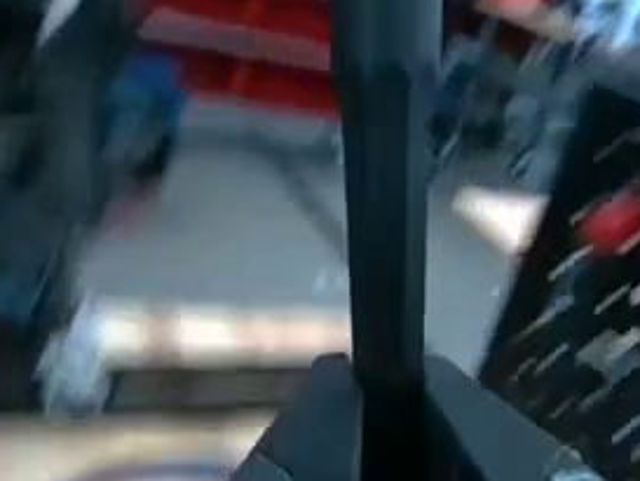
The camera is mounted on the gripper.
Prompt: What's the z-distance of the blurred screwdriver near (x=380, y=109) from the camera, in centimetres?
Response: Roughly 8.0 cm from the viewpoint.

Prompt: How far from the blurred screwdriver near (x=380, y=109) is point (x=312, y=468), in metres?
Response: roughly 0.037 m

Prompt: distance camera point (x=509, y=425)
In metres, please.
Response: 0.080 m from the camera.

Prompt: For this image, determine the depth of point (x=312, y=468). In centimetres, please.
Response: Roughly 7.0 cm.

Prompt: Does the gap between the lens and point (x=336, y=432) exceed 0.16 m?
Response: No

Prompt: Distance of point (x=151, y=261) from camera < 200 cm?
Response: No

